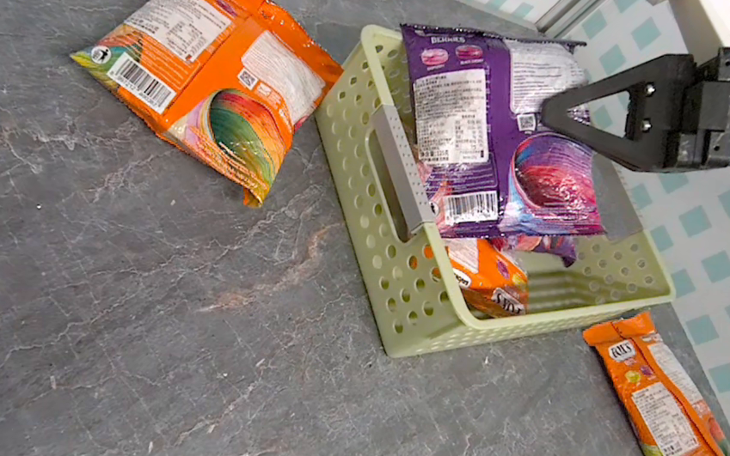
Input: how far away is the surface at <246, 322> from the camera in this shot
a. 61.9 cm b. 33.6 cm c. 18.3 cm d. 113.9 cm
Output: b.
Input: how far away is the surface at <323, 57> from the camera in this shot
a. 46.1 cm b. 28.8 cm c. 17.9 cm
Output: a.
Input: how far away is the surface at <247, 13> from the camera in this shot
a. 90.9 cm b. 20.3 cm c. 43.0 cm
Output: c.
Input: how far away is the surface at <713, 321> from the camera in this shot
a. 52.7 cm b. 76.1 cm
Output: b.
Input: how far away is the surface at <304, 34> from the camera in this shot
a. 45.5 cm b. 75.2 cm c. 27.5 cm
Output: a.
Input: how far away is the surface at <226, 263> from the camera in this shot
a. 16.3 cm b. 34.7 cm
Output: b.
